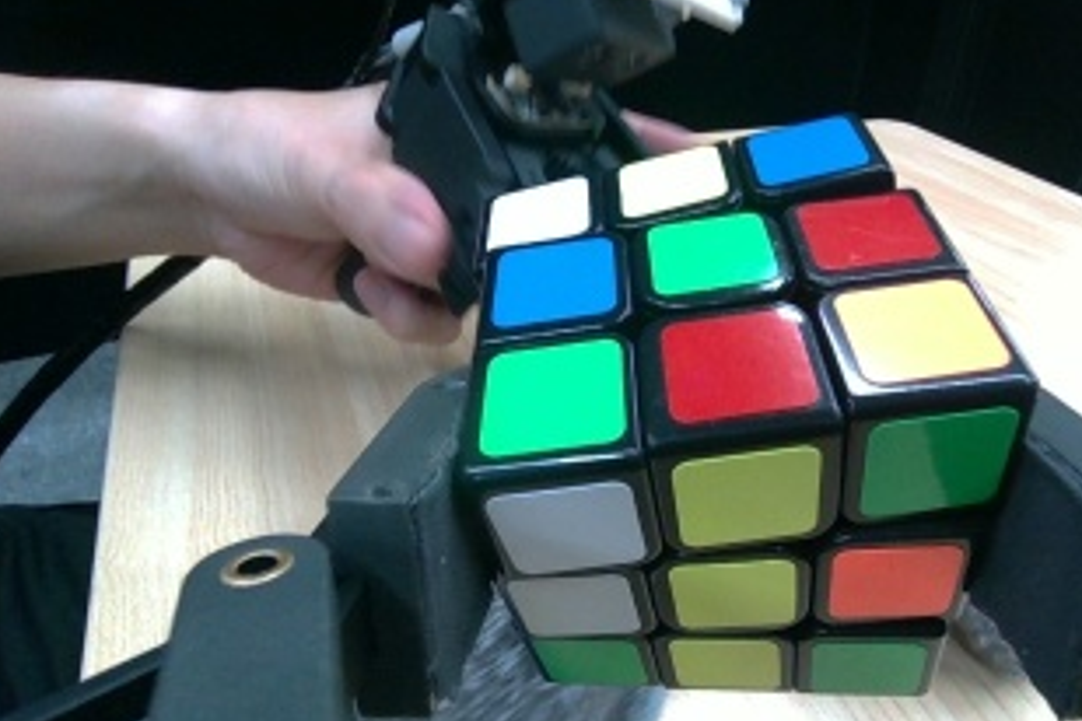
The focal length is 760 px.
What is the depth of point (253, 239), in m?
0.26
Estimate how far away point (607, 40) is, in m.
0.20
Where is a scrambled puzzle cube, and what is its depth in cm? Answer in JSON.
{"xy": [751, 404], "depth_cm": 7.4}
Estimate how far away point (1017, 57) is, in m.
1.32
